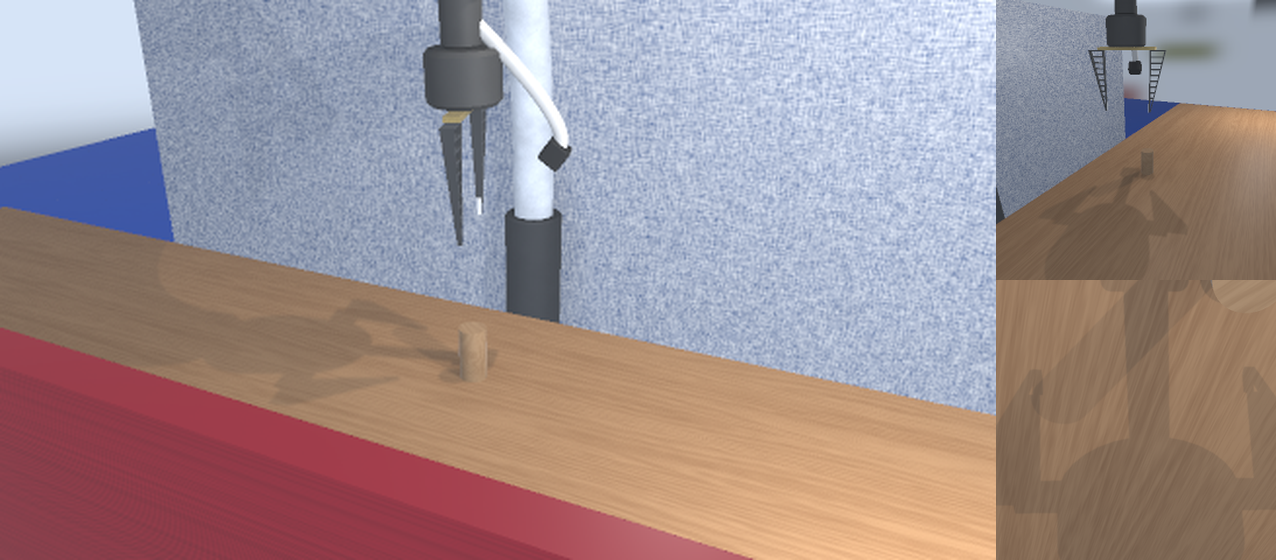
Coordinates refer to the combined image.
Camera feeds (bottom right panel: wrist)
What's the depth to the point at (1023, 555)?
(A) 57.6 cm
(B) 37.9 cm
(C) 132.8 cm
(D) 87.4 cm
(B)
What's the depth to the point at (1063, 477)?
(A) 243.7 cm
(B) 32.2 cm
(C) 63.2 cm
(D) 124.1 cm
(B)
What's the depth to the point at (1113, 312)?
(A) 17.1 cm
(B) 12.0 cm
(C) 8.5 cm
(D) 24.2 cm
(D)
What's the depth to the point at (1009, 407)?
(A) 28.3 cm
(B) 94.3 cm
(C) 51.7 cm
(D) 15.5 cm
(A)
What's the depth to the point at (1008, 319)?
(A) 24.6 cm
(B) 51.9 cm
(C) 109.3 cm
(A)
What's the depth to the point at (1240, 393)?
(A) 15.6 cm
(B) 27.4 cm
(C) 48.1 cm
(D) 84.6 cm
(B)
